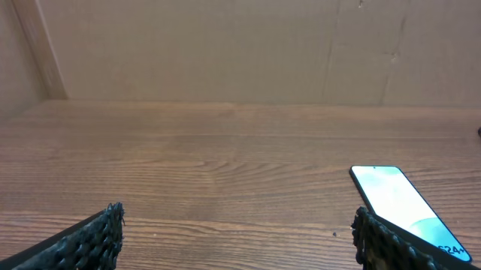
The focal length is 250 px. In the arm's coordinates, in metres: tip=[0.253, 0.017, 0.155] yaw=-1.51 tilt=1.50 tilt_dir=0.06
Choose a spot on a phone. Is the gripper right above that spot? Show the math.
Phone: pixel (397, 202)
Spot straight below the gripper: below the picture
Offset right in the picture ≈ 0.204 m
Offset up in the picture ≈ 0.161 m
Picture right, in the arm's axes = (cos(yaw), sin(yaw)) = (cos(-1.51), sin(-1.51)) = (0.061, -0.998)
Picture up, in the arm's axes = (-sin(yaw), cos(yaw)) = (0.998, 0.061)
Move = offset right × picture right + offset up × picture up = 0.204 × (0.061, -0.998) + 0.161 × (0.998, 0.061) = (0.173, -0.194) m
Target = tip + move = (0.253, 0.017) + (0.173, -0.194) = (0.426, -0.177) m
Distance to move = √(0.173² + (-0.194)²) = 0.260 m
Lined up (within 0.02 m)? 0.260 ≥ 0.02, so no
